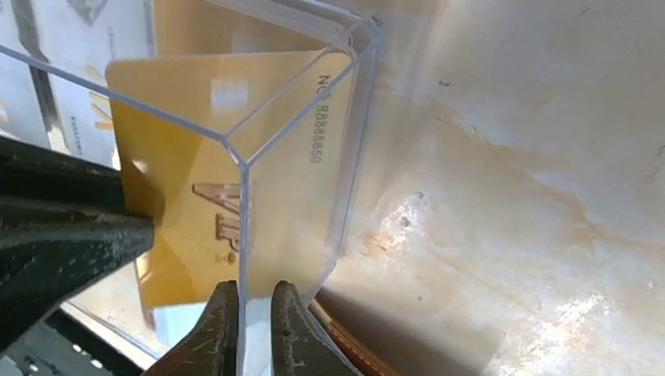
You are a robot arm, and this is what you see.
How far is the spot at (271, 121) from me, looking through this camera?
132 mm
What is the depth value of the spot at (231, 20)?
157 mm
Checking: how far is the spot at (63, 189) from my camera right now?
130 mm
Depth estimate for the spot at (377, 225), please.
181 mm
